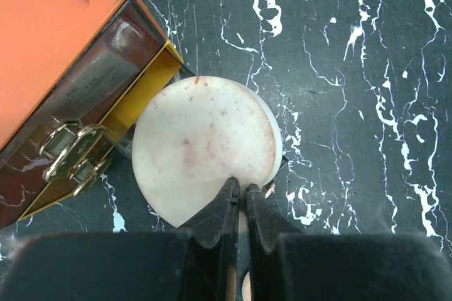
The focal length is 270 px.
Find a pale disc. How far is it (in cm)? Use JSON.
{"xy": [201, 147], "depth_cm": 14.3}
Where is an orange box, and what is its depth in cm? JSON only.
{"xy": [41, 50], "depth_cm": 10.9}
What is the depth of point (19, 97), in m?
0.110
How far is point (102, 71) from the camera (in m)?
0.137
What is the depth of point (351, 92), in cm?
26.9
